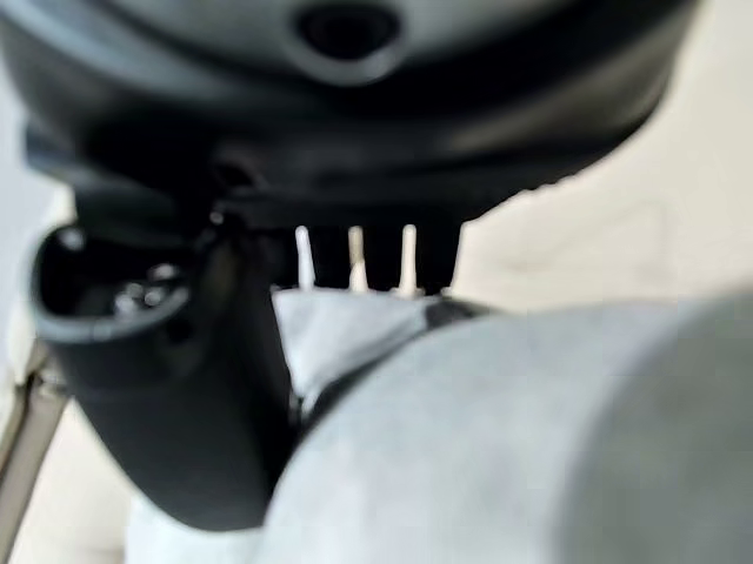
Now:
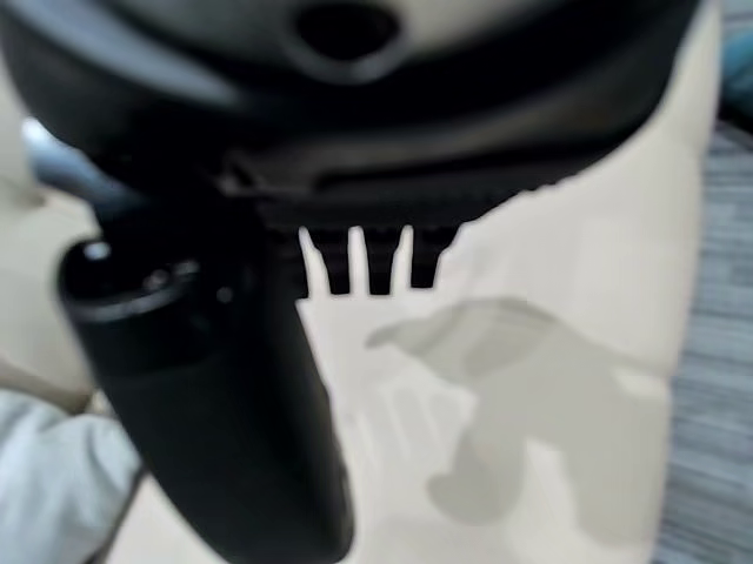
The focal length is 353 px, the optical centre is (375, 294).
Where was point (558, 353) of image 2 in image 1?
out of view
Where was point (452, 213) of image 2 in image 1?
on the gripper
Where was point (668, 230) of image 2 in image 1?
out of view
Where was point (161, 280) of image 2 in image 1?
on the gripper
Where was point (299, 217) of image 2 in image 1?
on the gripper
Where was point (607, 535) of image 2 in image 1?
out of view
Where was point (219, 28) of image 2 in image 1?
on the gripper
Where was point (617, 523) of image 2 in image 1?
out of view
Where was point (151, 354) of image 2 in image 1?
on the gripper
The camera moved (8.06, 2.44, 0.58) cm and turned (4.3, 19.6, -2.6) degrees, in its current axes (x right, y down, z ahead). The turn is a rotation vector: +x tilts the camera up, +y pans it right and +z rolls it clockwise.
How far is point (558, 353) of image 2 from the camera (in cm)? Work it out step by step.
Match in image 1: out of view, so can't triangulate
Depth by eye ≈ 21.5 cm
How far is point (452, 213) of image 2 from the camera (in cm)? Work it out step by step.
Match in image 1: it moves with the camera, so can't triangulate
Depth by eye ≈ 7.4 cm
